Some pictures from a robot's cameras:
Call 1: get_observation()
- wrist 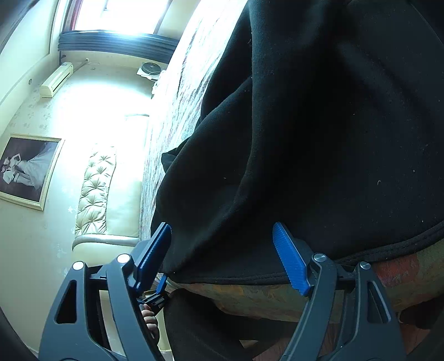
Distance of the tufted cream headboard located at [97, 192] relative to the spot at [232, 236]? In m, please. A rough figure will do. It's about 1.5 m.
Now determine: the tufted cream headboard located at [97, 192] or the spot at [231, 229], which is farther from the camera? The tufted cream headboard located at [97, 192], it's more distant.
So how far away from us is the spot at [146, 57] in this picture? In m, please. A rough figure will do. Roughly 2.2 m from the viewpoint.
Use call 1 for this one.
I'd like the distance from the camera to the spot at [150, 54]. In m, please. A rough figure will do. Maybe 2.1 m.
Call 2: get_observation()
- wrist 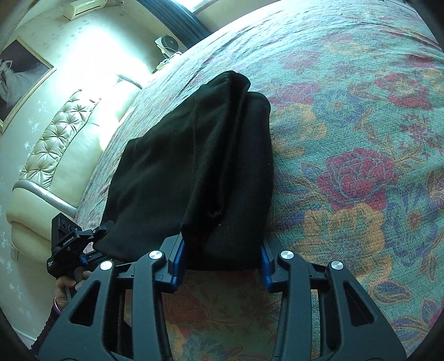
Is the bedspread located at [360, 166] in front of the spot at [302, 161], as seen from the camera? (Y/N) Y
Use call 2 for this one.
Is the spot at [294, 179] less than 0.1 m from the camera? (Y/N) N
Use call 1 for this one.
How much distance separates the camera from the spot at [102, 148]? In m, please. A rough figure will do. 1.4 m, roughly.
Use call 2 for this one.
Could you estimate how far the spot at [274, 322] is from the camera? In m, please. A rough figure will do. The camera is 0.1 m from the spot at [274, 322].
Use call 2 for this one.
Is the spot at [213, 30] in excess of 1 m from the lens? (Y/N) Y
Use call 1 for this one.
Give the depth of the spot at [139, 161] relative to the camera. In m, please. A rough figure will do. The spot at [139, 161] sits about 1.4 m away.
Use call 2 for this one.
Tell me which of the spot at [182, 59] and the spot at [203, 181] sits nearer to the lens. The spot at [203, 181] is the nearer one.
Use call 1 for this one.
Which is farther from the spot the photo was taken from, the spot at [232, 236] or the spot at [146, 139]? The spot at [146, 139] is the farther one.
